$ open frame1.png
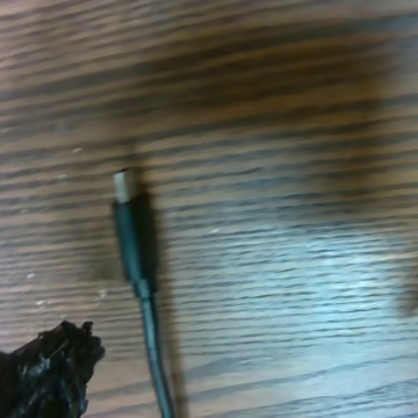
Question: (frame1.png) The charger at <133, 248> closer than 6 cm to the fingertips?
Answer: yes

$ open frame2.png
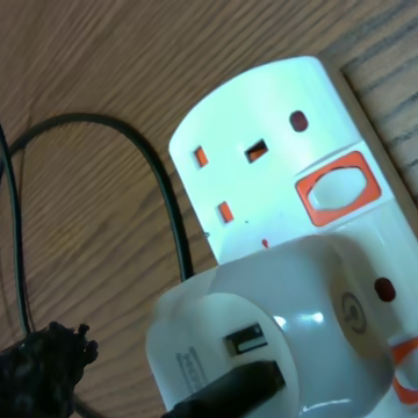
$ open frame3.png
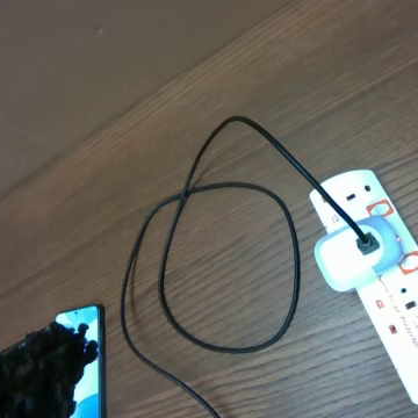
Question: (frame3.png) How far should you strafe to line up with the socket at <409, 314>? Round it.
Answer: right: 12 cm

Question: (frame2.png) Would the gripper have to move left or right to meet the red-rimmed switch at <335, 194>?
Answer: right

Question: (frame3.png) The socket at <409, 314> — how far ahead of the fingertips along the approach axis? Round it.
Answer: approx. 17 cm

